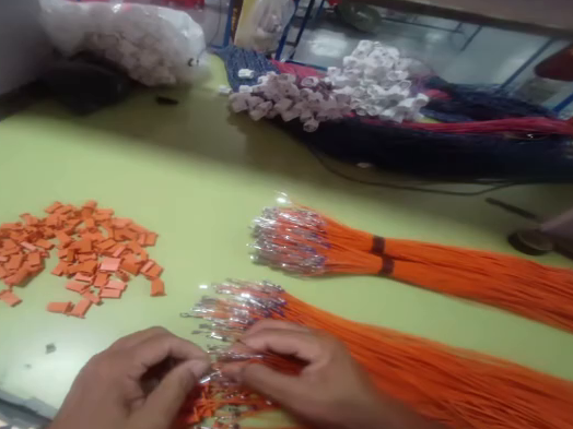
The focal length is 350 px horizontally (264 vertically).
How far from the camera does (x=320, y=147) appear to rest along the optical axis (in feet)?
1.967

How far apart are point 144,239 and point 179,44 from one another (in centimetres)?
49.0

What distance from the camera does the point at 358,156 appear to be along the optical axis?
1.988 ft

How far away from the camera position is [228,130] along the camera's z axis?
23.64 inches

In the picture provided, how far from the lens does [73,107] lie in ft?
1.763

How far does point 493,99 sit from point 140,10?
27.69 inches

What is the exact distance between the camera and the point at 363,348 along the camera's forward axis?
345 mm

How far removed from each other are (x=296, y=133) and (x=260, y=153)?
0.288 ft

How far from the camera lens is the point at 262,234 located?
395mm

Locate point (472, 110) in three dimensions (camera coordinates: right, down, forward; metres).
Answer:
(0.383, -0.297, 0.829)

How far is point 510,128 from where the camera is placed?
0.744 metres

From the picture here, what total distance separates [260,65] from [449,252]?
2.035 feet

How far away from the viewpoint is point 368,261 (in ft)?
1.360

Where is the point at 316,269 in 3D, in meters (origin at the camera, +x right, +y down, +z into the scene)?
(0.029, 0.078, 0.390)

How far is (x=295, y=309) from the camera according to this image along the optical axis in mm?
353

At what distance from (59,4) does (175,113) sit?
30.6 centimetres

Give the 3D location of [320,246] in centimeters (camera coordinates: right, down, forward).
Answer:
(3.4, 4.6, 39.7)
